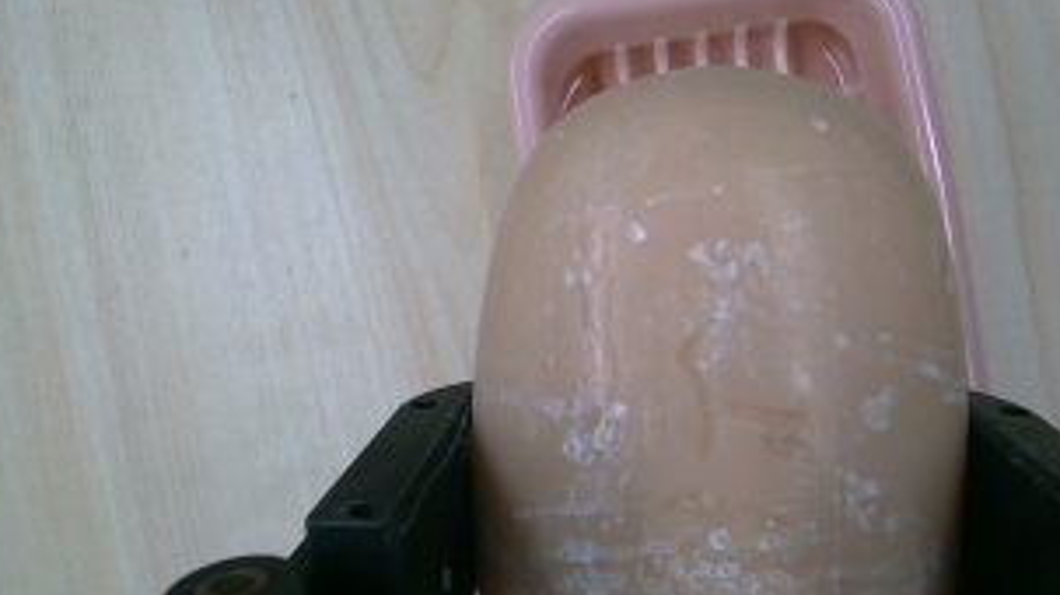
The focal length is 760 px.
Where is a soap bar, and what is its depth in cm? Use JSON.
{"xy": [722, 390], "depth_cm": 6.9}
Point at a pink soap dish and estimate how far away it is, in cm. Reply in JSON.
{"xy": [809, 19], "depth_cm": 15.5}
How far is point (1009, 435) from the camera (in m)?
0.078
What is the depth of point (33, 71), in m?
0.182
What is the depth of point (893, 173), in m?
0.077
